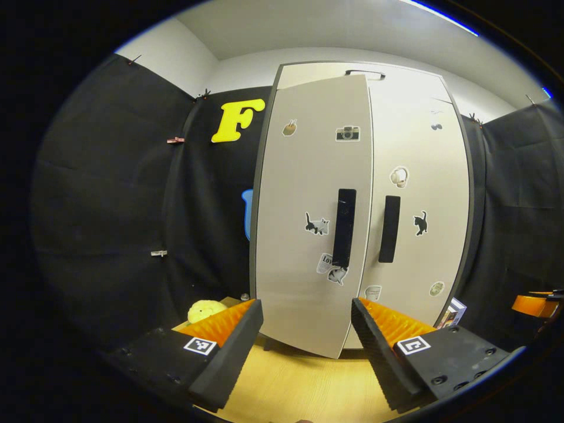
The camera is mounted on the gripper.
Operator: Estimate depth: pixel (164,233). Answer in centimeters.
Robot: The depth is 90.7 centimeters.
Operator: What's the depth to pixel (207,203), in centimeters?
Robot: Estimated at 91.0 centimeters.
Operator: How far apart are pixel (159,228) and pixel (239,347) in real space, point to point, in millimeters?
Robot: Estimated: 1034 millimeters.
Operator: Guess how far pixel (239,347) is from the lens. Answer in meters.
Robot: I'd say 0.082 meters.
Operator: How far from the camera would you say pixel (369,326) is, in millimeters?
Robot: Depth: 85 millimeters.
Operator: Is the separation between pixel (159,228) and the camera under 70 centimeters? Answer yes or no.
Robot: no
